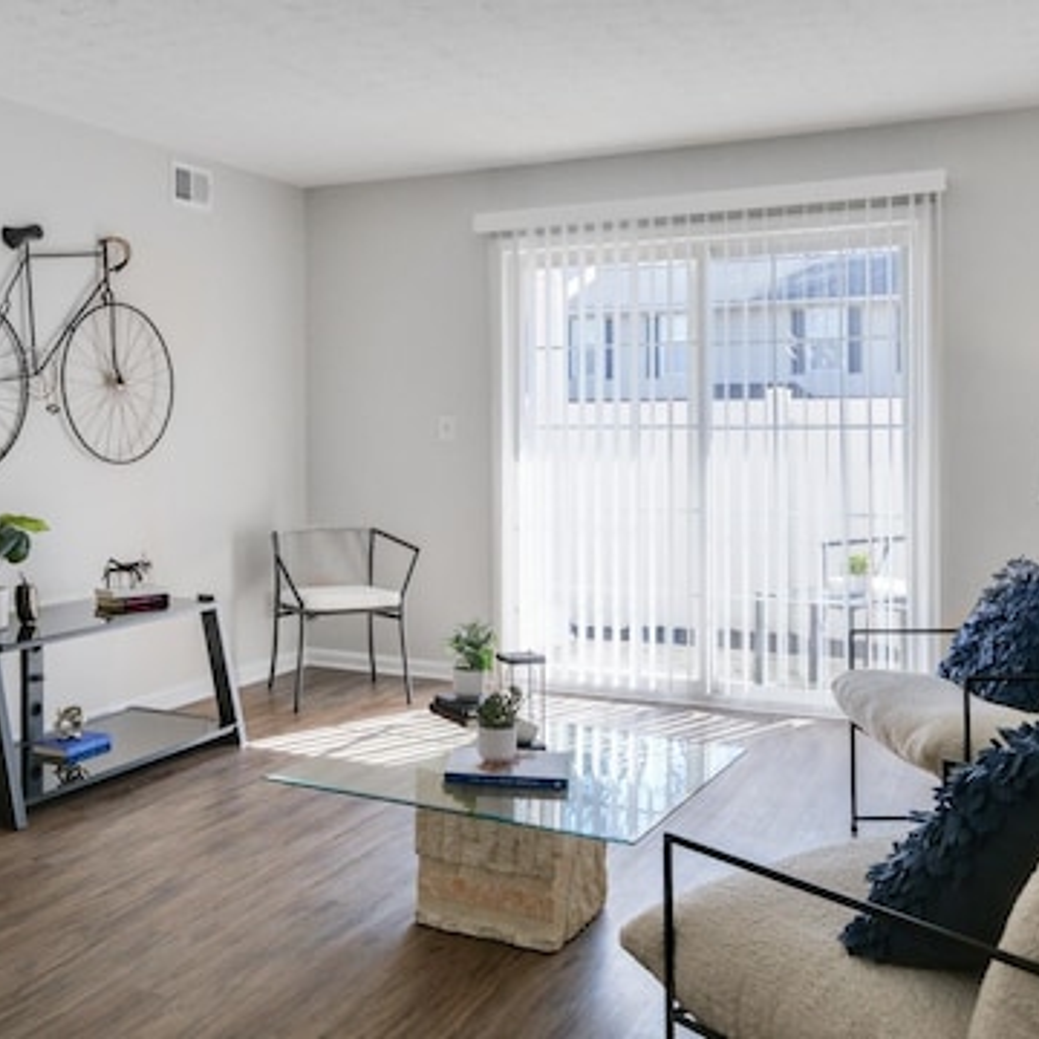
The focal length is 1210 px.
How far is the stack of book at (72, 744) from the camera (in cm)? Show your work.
Opposite edges: (33, 752), (112, 743)
True size ≈ 26.8 cm
Size in pixels = √((112 - 33)² + (752 - 743)²) = 80 px
Distance from the camera = focal length · true size / size in pixels = 1210 · 26.8 / 80 = 405.4 cm
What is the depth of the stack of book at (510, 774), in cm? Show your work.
Opposite edges: (443, 766), (572, 771)
True size ≈ 30.4 cm
Size in pixels = √((572 - 443)² + (771 - 766)²) = 129 px
Distance from the camera = focal length · true size / size in pixels = 1210 · 30.4 / 129 = 285.1 cm
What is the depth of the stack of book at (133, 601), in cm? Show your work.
Opposite edges: (96, 603), (170, 601)
True size ≈ 25.9 cm
Size in pixels = √((170 - 96)² + (603 - 601)²) = 74 px
Distance from the camera = focal length · true size / size in pixels = 1210 · 25.9 / 74 = 423.5 cm
